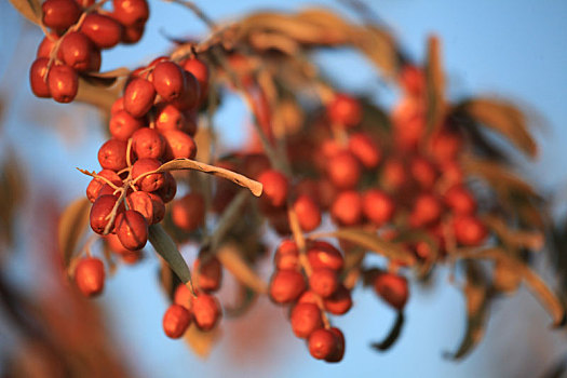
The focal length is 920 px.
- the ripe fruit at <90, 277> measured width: 1.0cm.
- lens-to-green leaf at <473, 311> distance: 41.2cm.
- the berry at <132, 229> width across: 1.1cm.
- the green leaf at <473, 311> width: 0.9cm.
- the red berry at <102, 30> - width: 1.0cm.
